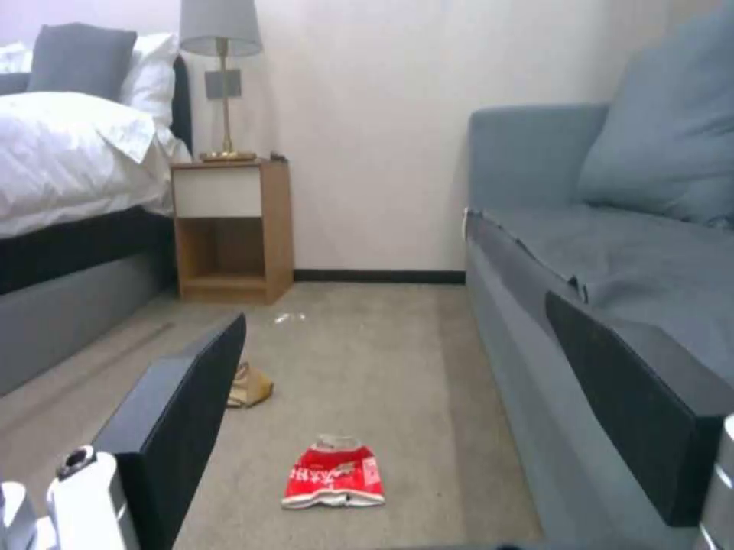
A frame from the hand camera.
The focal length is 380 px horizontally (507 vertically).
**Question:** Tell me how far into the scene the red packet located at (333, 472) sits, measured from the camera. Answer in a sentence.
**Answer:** It's about 65.3 centimeters away.

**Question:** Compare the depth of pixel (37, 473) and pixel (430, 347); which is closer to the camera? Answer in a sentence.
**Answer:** Pixel (37, 473) is nearer the lens.

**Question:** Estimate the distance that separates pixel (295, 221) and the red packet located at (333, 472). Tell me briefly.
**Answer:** Around 127.2 centimeters, point to point.

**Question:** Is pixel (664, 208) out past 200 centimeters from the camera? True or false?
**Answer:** false

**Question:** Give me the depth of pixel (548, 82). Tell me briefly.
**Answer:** Somewhere near 156.6 centimeters.

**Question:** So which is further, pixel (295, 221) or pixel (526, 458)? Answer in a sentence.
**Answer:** Pixel (295, 221) is deeper.

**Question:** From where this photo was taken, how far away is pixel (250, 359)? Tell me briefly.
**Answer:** Roughly 110.1 centimeters from the viewpoint.

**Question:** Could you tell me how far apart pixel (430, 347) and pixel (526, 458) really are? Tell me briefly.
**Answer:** Straight line: 58.3 centimeters.

